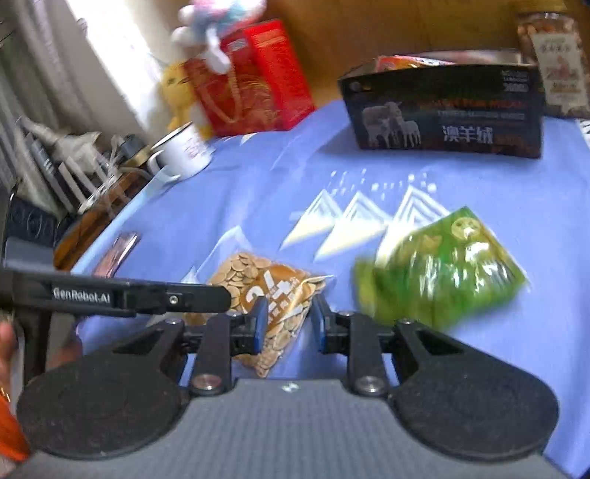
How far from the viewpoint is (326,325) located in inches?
3.99

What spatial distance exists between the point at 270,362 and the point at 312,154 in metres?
0.252

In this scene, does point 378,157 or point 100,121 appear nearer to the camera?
point 378,157

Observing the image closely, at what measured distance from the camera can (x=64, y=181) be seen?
2.070 ft

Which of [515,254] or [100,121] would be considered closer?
[515,254]

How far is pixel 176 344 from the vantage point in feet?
0.246

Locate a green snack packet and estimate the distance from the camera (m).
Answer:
(444, 273), 0.132 m

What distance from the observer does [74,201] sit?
0.668m

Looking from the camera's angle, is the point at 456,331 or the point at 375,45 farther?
the point at 375,45

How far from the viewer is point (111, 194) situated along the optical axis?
68.4 cm

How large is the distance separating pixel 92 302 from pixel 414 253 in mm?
182

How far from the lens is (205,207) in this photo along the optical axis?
0.348 m

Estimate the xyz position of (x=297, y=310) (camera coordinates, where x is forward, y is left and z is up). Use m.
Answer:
(0.150, -0.002, -0.039)

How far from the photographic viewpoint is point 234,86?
43.4 cm

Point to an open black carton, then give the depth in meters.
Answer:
[447,106], 0.200 meters

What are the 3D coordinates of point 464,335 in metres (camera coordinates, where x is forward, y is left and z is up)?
(0.116, -0.088, -0.050)

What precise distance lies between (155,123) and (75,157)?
0.988 ft

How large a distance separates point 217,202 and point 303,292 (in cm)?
22.6

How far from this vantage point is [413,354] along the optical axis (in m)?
0.066

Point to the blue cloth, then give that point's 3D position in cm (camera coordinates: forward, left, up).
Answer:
(258, 177), at (33.6, 4.5, 7.7)

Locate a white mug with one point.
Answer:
(184, 151)
